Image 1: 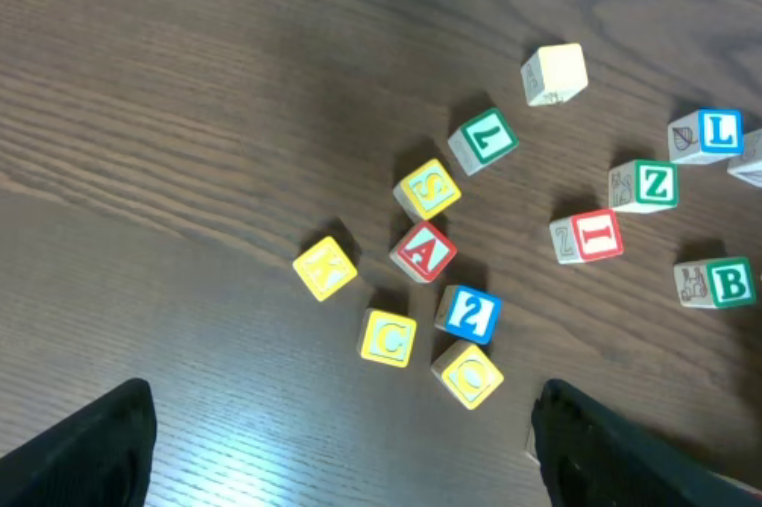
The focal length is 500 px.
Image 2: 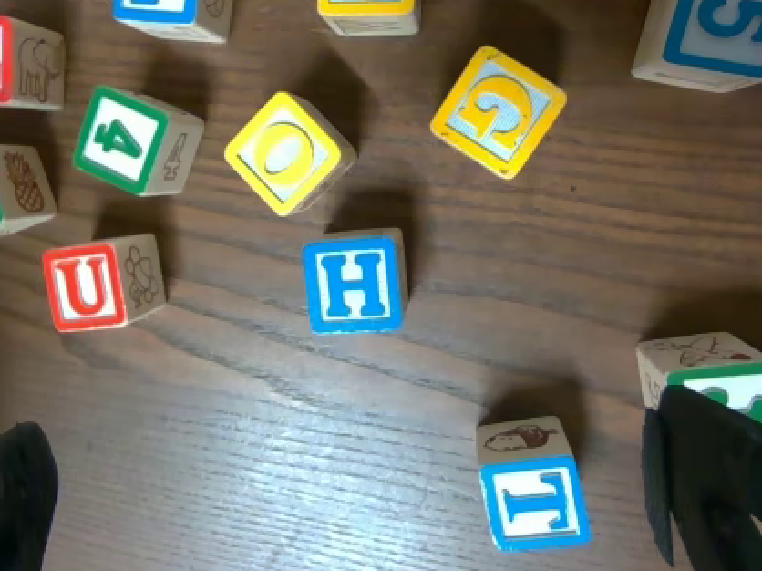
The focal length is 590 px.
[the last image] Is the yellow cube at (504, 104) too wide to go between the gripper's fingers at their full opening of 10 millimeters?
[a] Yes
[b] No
[a]
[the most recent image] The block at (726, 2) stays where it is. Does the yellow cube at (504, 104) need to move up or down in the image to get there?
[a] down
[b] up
[b]
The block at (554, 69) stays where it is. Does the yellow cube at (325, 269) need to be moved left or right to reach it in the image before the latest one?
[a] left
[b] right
[b]
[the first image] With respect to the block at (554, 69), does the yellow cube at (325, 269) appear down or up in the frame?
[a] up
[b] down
[b]
